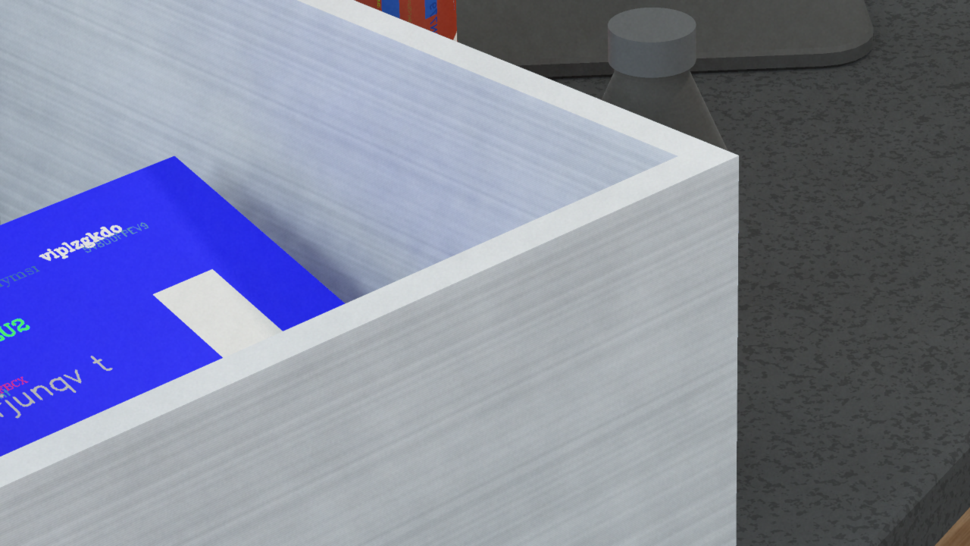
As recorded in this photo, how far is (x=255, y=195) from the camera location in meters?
1.40

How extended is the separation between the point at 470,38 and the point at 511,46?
0.02 metres

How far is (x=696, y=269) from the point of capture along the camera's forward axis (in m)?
1.23

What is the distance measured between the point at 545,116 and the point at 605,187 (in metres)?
0.03

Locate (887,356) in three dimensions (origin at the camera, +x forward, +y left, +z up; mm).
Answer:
(1461, -152, -31)

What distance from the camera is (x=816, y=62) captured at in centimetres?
169.6

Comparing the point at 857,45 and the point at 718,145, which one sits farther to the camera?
the point at 857,45

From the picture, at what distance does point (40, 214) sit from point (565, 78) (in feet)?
1.34

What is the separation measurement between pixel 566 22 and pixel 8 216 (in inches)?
12.25

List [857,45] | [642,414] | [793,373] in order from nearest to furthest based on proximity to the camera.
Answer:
[642,414]
[793,373]
[857,45]

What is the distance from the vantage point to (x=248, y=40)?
1373 mm

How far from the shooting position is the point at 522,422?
1.19m

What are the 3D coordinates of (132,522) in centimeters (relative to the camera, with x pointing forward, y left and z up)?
(108.7, 9.9, -7.0)

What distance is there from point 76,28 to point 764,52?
0.37 meters

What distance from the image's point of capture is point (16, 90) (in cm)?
149.6

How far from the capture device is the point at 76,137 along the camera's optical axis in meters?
1.48

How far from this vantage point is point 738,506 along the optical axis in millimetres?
1363

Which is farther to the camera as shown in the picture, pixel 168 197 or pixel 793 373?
pixel 793 373

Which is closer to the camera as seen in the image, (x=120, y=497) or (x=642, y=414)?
(x=120, y=497)

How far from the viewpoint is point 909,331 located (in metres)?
1.48

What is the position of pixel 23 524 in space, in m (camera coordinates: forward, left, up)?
(1.057, 0.126, -0.069)

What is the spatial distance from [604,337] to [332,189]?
19.1cm

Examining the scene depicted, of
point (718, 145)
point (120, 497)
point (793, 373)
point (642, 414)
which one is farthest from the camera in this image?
point (793, 373)
